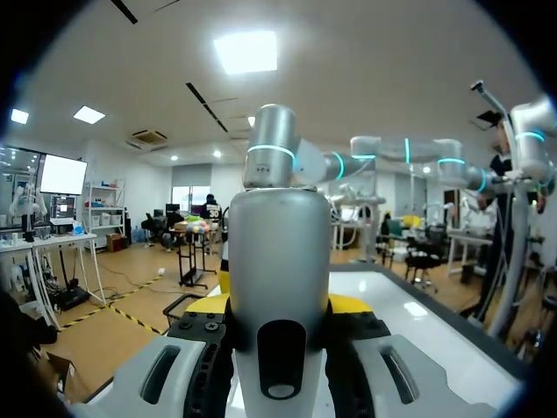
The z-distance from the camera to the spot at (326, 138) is 12.1 ft.
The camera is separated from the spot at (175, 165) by 16.9 ft.
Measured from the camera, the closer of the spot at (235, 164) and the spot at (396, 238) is the spot at (396, 238).
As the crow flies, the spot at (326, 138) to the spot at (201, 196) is 12.2 ft.
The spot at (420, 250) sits 5.8 ft from the camera.
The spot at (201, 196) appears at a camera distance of 16.7 ft.
